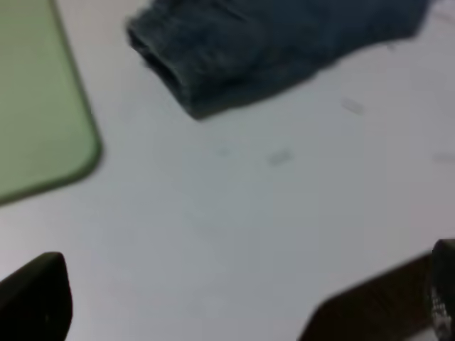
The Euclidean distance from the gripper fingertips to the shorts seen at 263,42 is 14.3 in.
